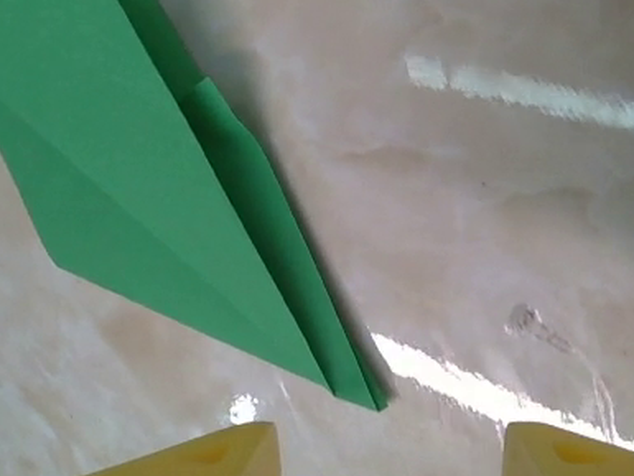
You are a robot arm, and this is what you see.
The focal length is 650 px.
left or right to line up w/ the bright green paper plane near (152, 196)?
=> left
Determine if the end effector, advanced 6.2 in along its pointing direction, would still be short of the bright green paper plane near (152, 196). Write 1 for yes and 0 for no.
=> 0
